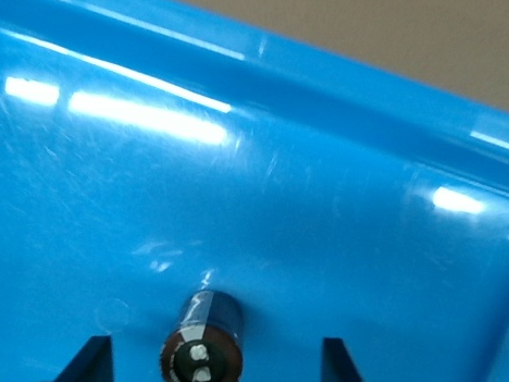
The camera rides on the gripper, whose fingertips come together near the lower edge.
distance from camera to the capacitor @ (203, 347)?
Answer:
~14.8cm.
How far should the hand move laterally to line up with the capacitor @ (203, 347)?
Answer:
0.3cm left.
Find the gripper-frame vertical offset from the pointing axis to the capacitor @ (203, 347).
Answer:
1.5cm up.
